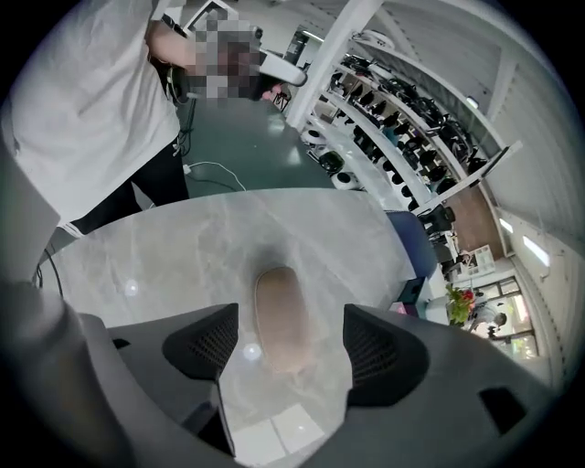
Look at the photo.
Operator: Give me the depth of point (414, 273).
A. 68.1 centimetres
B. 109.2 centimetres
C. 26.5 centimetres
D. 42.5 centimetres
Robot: D
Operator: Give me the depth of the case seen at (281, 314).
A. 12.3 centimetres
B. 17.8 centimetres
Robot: B
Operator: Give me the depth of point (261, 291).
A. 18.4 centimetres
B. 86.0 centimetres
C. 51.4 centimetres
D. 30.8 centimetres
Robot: A
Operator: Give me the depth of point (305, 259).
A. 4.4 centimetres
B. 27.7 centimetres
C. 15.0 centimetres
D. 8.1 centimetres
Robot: B
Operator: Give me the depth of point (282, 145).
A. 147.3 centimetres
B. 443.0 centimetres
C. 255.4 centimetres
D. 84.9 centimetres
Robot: A
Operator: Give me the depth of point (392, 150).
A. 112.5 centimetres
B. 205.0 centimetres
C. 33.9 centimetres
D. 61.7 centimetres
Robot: A
